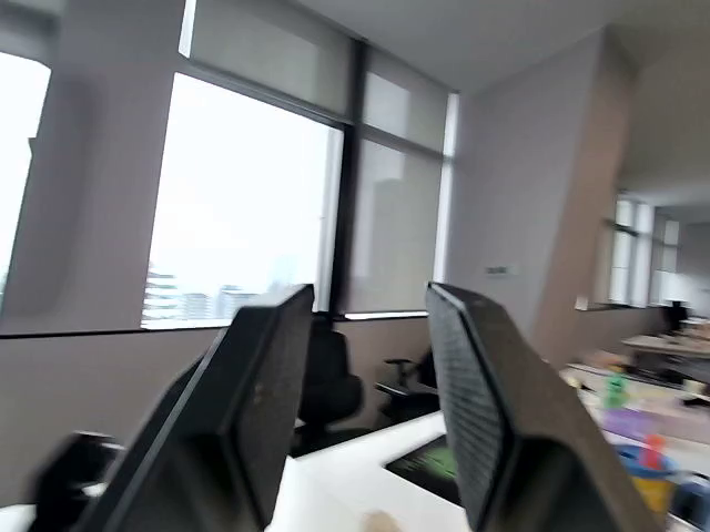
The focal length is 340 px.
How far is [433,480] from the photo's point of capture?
0.74m

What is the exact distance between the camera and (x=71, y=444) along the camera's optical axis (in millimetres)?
220

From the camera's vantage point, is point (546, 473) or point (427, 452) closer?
point (546, 473)

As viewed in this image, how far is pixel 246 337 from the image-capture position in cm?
6.5

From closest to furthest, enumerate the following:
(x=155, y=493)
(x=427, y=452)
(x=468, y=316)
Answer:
(x=155, y=493)
(x=468, y=316)
(x=427, y=452)

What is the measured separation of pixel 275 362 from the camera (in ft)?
0.22

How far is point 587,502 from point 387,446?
0.92 m

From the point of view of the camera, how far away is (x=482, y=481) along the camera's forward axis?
0.06 m

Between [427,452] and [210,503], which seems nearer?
[210,503]

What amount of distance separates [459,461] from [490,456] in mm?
16

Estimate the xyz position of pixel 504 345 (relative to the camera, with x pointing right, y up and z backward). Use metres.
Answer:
(0.027, -0.012, -0.064)

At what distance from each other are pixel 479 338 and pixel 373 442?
926 mm

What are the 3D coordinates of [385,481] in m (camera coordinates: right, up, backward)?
(0.053, -0.435, -0.733)

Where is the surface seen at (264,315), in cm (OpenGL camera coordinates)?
(-2.0, -0.7, -6.9)

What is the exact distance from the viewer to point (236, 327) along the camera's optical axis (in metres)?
0.07

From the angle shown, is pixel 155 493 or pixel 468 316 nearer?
pixel 155 493

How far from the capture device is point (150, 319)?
4.826ft

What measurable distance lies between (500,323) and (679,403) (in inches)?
55.54

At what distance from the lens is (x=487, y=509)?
6.2 centimetres

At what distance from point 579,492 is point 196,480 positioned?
0.194 ft

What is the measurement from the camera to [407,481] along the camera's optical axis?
28.92 inches

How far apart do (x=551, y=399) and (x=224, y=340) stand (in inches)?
2.36

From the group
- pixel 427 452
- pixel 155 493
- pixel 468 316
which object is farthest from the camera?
pixel 427 452
